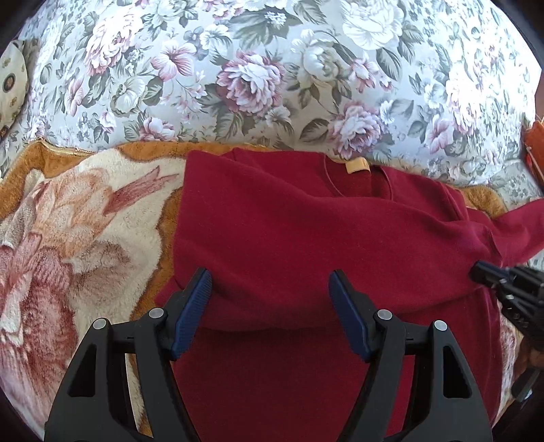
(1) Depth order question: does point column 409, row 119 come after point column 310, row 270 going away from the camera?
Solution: Yes
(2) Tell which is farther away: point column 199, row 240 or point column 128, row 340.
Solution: point column 199, row 240
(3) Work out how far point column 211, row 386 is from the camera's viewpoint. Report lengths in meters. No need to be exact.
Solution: 0.09
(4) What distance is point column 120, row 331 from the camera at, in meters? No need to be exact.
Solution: 0.06
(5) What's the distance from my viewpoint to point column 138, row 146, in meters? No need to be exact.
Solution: 0.23
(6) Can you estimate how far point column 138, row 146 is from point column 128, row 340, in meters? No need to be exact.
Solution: 0.26
